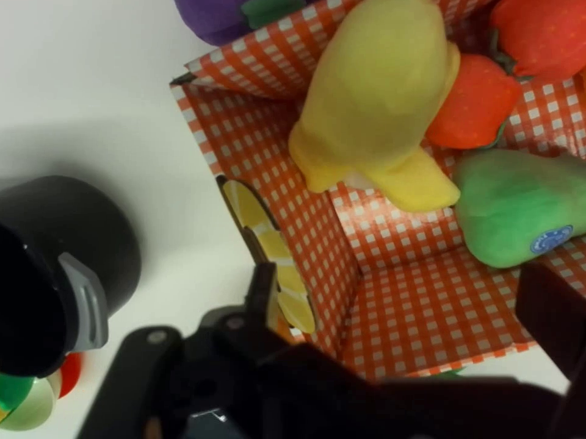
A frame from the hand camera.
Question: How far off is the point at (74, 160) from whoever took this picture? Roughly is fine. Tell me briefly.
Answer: The camera is separated from the point at (74, 160) by 33 cm.

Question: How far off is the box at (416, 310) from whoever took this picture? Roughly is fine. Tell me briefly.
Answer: The camera is separated from the box at (416, 310) by 26 cm.

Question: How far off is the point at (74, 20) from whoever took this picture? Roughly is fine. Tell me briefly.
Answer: The camera is separated from the point at (74, 20) by 29 cm.

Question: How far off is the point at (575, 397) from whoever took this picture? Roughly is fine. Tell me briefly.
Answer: The camera is separated from the point at (575, 397) by 8 cm.

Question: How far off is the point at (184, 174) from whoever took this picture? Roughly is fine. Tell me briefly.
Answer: The camera is separated from the point at (184, 174) by 32 cm.

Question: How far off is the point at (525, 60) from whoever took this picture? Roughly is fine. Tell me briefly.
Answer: The camera is separated from the point at (525, 60) by 22 cm.

